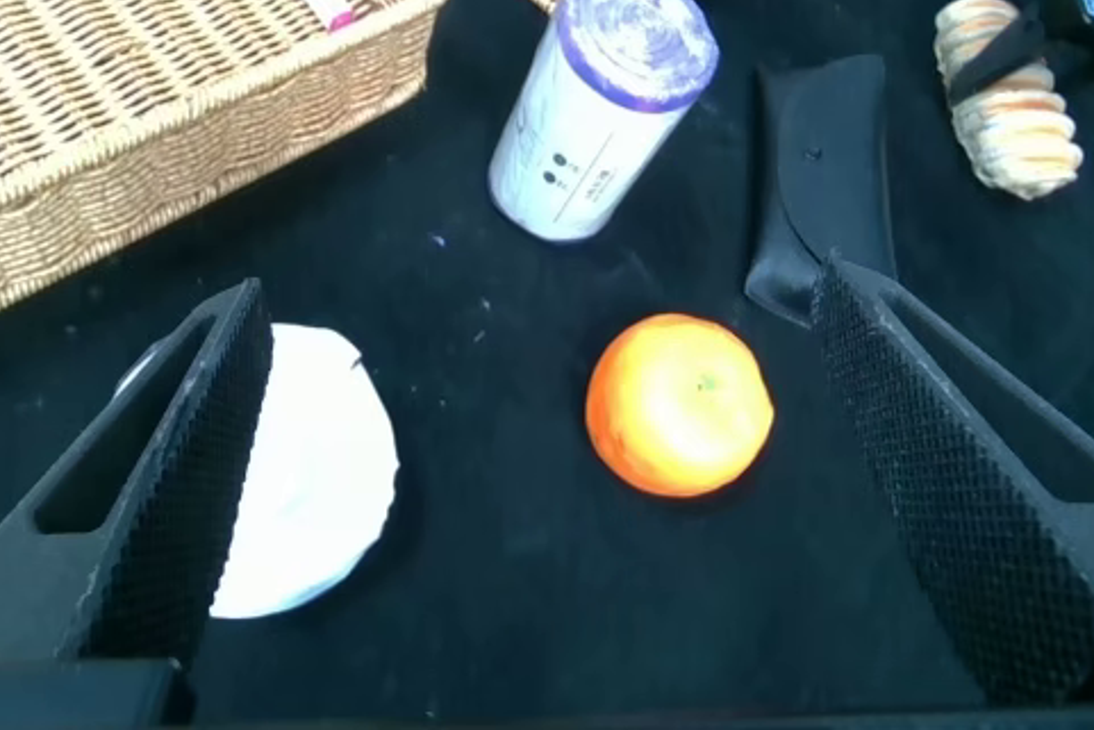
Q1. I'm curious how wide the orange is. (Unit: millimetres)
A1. 71 millimeters

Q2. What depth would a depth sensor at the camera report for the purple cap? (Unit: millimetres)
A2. 265 millimeters

